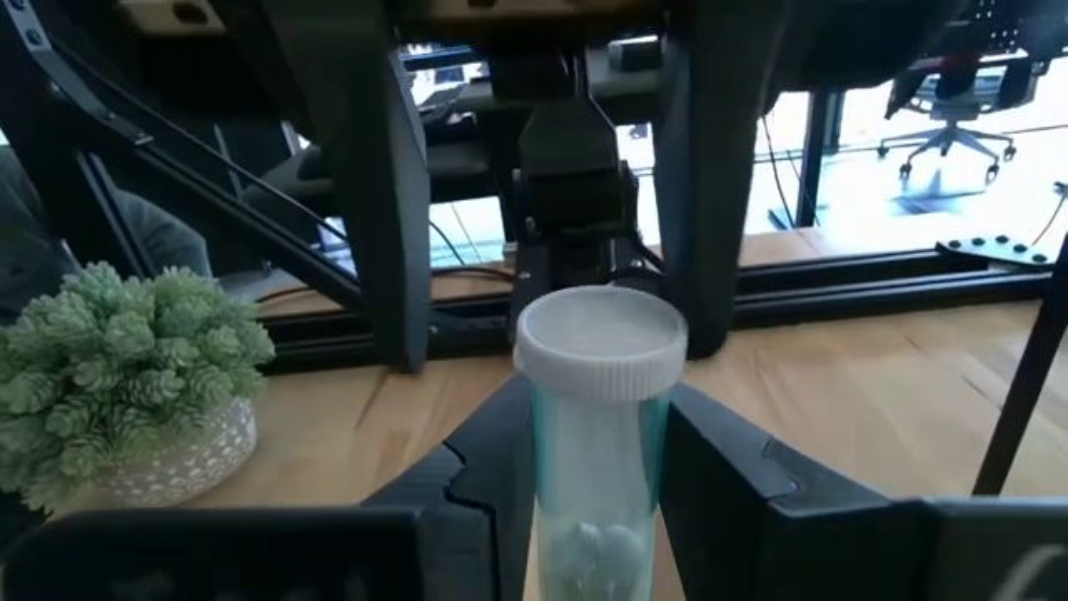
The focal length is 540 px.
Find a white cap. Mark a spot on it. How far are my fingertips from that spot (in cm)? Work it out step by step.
Where the fingertips would meet: pixel (597, 393), depth ≈ 10.9 cm
White cap: pixel (598, 333), depth ≈ 8.6 cm
Ahead = object depth - fingertip depth = 8.6 - 10.9 = -2.3 cm
Right of the fingertips ≈ -0.2 cm
Down from the fingertips ≈ -1.3 cm
Distance = sqrt(ahead^2 + right^2 + down^2) = sqrt((-2.3)^2 + (-0.2)^2 + (-1.3)^2) = 2.6 cm
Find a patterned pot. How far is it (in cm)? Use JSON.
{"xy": [161, 481], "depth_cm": 31.3}
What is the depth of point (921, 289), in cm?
43.1
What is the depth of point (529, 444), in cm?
8.5
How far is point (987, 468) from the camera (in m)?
0.23
